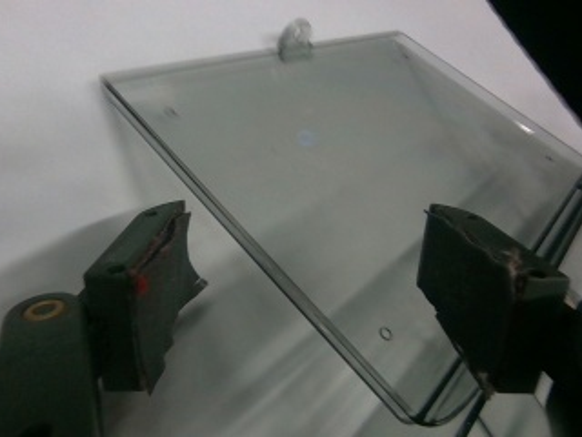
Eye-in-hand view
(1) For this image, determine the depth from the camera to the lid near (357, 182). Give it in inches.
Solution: 6.6
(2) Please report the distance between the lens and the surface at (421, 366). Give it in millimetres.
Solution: 143
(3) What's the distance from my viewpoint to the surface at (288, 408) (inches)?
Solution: 4.4
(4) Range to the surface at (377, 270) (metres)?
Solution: 0.153
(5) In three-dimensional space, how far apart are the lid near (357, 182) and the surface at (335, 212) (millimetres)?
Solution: 21
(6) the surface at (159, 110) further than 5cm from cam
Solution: Yes
